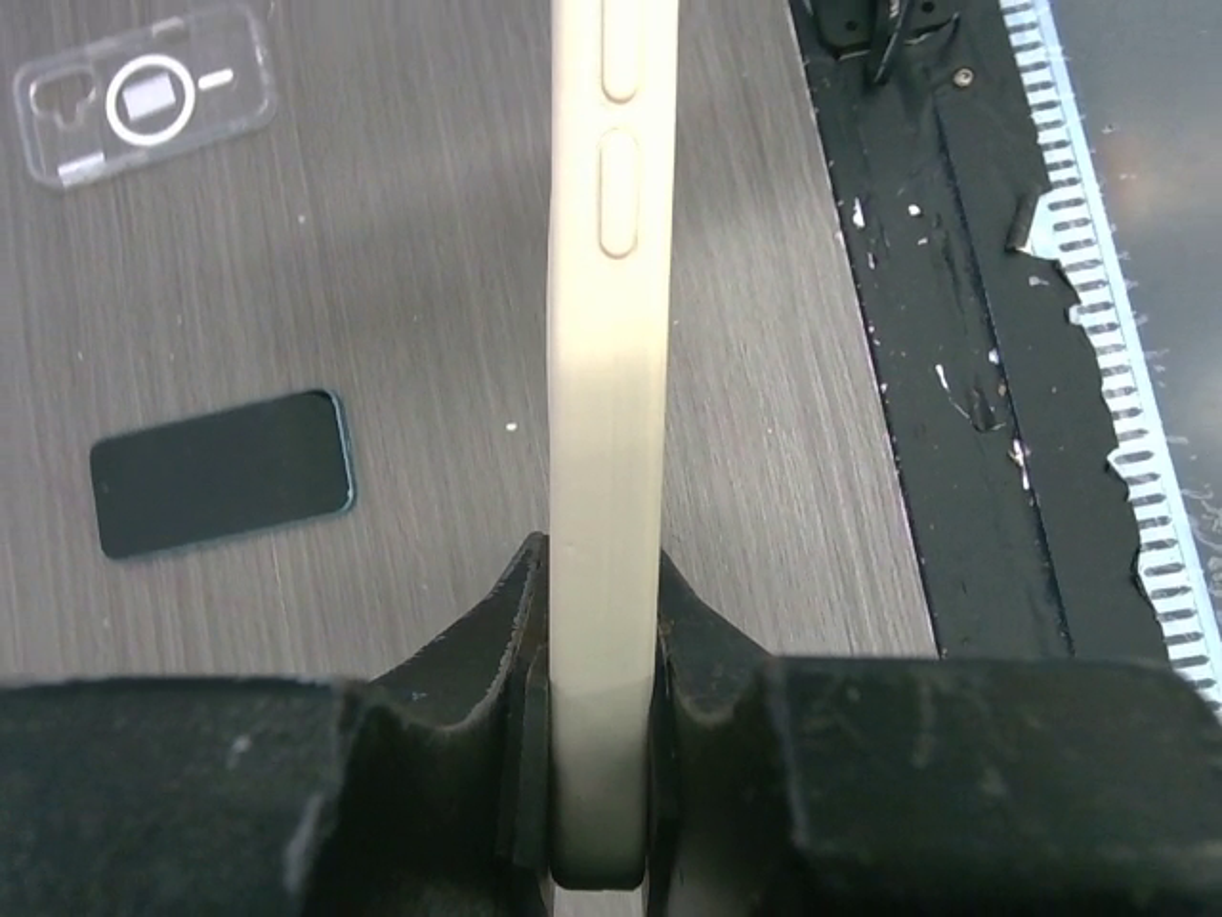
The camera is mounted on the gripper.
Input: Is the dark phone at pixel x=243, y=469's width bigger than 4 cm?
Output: yes
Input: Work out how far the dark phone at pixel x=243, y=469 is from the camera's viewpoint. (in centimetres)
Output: 40.6 cm
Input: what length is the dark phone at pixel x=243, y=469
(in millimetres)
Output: 148 mm
